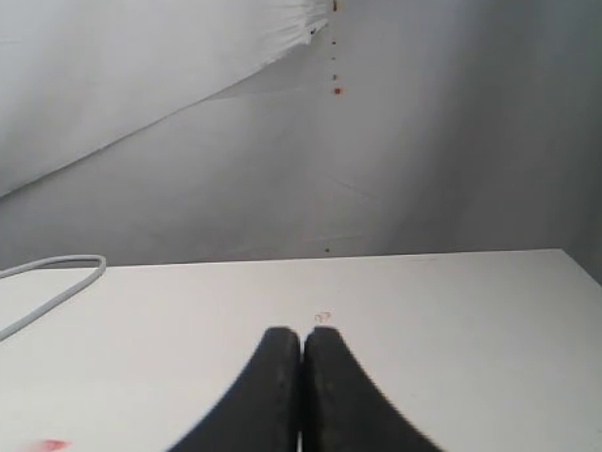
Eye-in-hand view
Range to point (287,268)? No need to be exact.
69 cm
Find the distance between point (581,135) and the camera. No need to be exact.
95 cm
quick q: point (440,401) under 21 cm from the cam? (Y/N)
N
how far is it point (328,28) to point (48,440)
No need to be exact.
63 cm
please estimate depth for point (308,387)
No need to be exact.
10 cm
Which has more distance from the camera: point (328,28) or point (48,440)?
point (328,28)
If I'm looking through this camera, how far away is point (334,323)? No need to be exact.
58 cm
